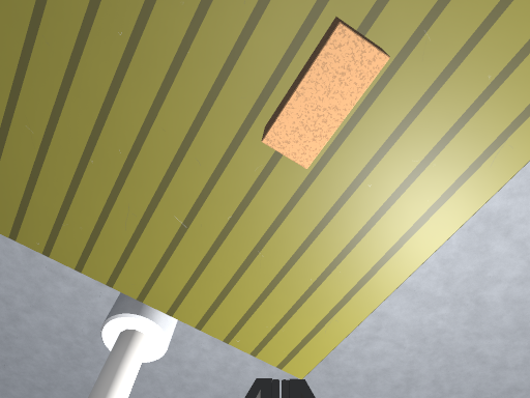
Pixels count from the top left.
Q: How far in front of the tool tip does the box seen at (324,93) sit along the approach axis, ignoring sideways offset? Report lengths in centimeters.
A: about 26.2 cm
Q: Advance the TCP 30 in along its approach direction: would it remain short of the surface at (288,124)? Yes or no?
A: no
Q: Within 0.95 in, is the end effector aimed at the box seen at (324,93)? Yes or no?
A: no
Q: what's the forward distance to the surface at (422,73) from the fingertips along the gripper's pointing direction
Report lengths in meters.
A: about 0.299 m
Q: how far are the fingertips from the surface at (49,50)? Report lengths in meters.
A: about 0.386 m
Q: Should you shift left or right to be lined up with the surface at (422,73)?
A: right
